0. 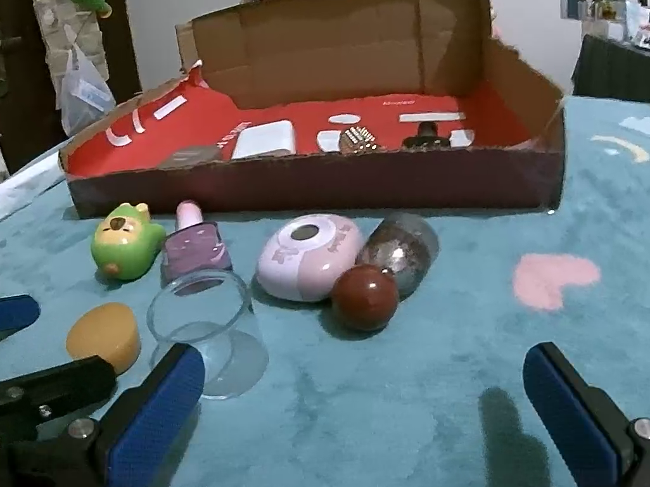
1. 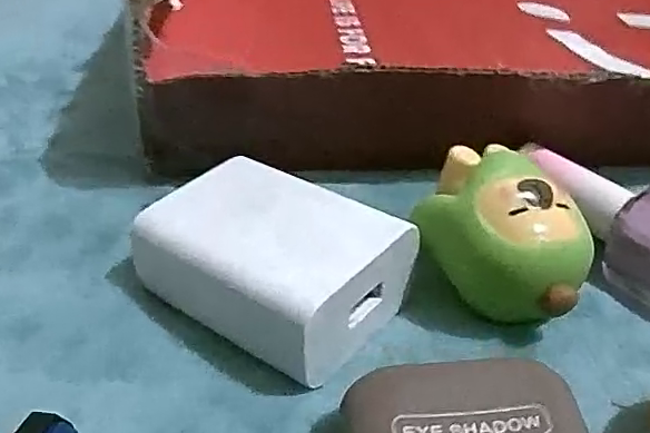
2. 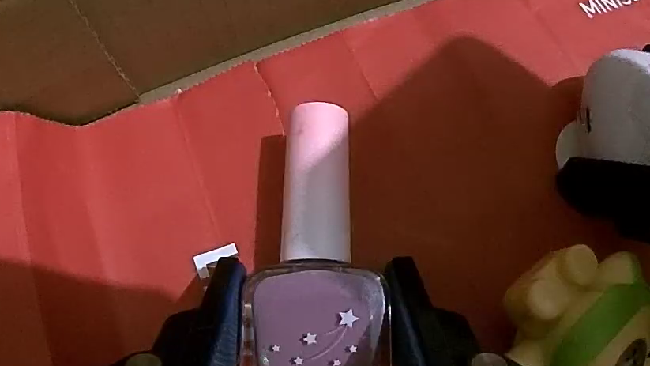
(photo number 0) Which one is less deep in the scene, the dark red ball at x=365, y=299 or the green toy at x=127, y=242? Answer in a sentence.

That would be the dark red ball.

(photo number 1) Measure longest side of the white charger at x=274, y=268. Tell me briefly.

Maybe 63 mm.

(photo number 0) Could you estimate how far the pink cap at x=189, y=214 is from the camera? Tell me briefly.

Looks like 216 mm.

